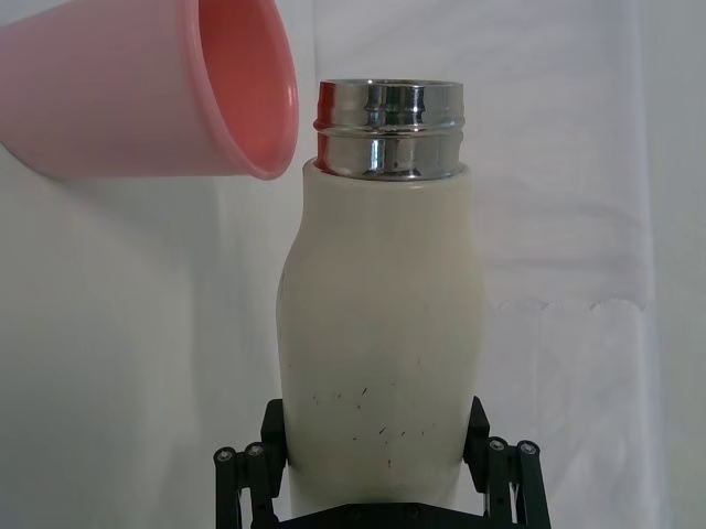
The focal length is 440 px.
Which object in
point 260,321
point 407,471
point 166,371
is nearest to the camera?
point 407,471

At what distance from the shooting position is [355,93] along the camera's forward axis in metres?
0.101

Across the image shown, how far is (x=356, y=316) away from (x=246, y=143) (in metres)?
0.084

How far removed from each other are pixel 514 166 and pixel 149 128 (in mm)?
340

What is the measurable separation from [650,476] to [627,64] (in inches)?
13.73

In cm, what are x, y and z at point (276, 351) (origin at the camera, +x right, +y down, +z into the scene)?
(-6.1, 6.1, 33.0)

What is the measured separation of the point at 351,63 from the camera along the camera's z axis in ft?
1.430

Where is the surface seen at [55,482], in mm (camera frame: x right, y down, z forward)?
(-105, 74, 151)

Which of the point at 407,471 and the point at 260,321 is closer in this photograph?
the point at 407,471

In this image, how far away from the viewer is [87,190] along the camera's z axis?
0.560 ft

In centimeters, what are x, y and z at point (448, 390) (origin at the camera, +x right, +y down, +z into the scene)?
(2.7, 3.5, 12.7)

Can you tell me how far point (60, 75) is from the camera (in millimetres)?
119

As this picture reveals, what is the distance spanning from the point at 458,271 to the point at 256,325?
215mm

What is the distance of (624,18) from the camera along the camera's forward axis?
0.368 m

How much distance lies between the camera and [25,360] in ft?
0.469

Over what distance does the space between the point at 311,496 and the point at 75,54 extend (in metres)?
0.152

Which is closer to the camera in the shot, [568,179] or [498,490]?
[498,490]

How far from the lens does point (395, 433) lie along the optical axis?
0.420 ft

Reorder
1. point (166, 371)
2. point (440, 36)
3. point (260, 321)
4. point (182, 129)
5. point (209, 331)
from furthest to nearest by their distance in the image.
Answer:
1. point (440, 36)
2. point (260, 321)
3. point (209, 331)
4. point (166, 371)
5. point (182, 129)

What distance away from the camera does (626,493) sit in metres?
0.358

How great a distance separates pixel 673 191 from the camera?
1.214ft

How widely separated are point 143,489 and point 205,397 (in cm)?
5.7

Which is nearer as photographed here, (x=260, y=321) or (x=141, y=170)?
(x=141, y=170)
